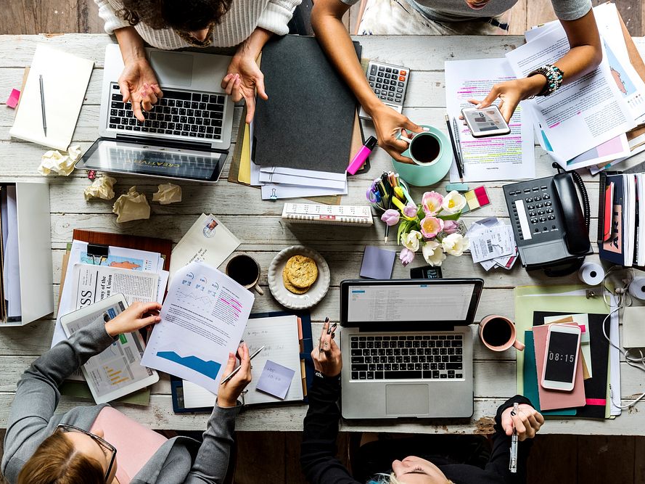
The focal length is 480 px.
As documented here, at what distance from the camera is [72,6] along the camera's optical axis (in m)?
2.00

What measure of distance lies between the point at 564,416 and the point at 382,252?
72cm

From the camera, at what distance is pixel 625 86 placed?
144 centimetres

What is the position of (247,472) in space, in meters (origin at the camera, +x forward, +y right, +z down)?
(1.98, -0.31, 0.95)

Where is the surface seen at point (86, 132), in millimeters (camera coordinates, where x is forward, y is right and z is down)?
(1425, -706, -328)

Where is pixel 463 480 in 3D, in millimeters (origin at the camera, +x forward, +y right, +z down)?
(1372, 398, 674)

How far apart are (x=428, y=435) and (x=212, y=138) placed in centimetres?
115

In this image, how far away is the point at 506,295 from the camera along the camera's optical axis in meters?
1.44

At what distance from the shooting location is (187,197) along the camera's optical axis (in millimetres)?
1431

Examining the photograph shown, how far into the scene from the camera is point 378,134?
139 centimetres

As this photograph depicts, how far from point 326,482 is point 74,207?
108cm

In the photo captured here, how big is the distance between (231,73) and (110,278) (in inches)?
27.6

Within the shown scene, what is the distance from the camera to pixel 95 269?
55.7 inches

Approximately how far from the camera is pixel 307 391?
4.67 ft

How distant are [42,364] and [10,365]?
0.16 metres

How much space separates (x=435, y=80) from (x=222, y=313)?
3.07ft

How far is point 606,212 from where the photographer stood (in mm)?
1403

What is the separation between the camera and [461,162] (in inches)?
56.2
